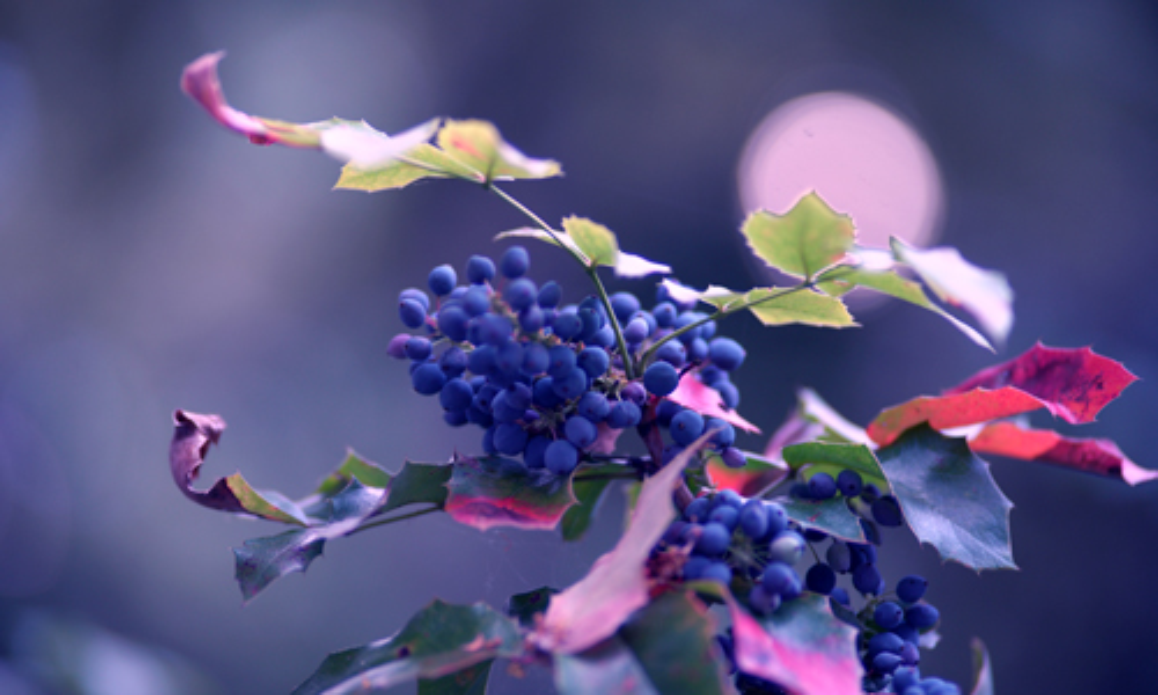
depth of the cluster of blue berries @ [554, 362]
(Unit: cm) Digits only.
20.4

Could you figure out which of the yellow-green leaf @ [492, 151] and the spiky holly leaf @ [1015, 392] is farther away?
spiky holly leaf

The point at [953, 527] is less than 9cm from camera, true?
No

camera to the stem @ [587, 267] distance pls
(Unit: cm) Digits only.
21.8

